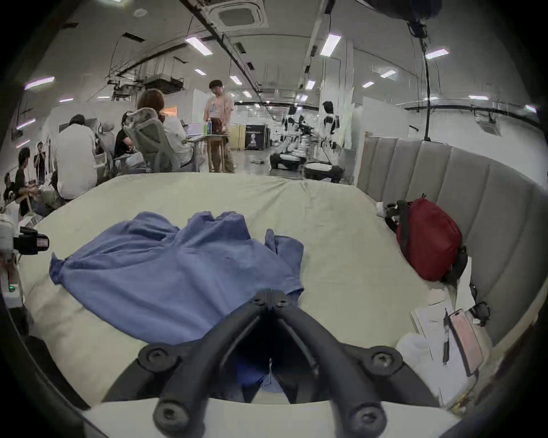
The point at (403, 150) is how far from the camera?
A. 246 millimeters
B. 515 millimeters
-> B
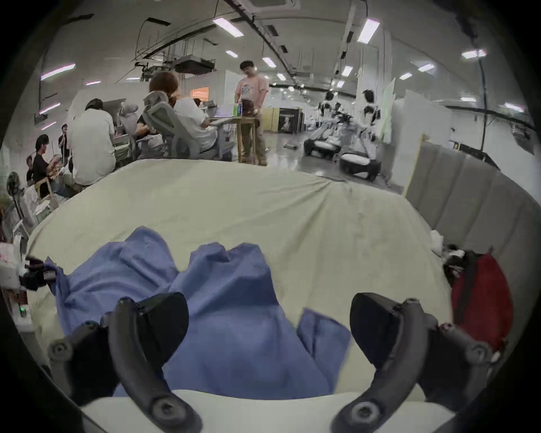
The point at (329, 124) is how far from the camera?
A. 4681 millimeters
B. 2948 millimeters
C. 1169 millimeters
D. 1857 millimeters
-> B
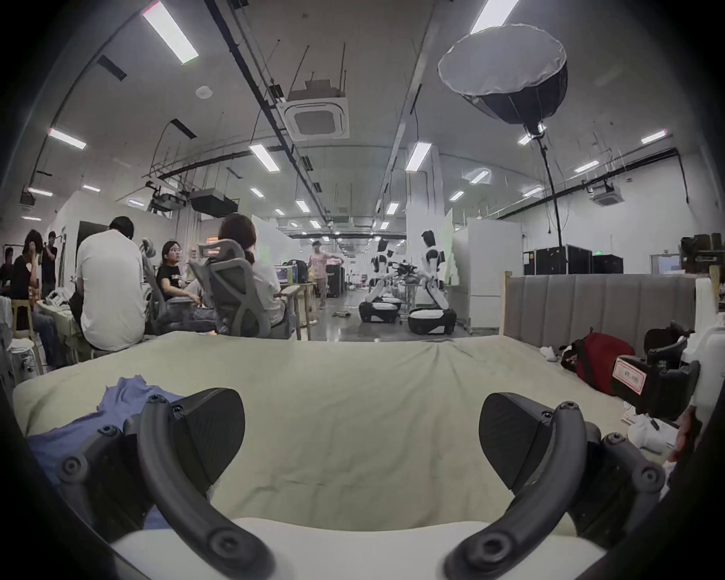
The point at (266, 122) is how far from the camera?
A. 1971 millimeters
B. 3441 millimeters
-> B
